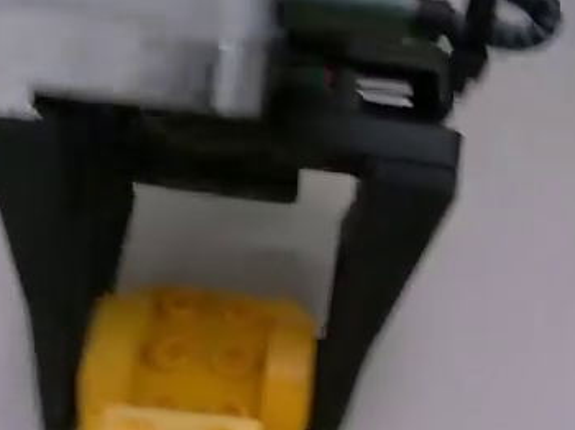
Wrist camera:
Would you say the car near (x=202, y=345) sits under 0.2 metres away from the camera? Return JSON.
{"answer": true}
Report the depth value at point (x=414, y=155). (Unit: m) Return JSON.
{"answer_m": 0.142}
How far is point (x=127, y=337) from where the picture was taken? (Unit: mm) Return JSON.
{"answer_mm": 152}
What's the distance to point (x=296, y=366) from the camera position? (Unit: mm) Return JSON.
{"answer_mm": 151}
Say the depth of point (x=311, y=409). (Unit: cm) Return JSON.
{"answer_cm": 15.4}
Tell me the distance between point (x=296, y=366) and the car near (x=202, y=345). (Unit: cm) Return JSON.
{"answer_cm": 2.4}
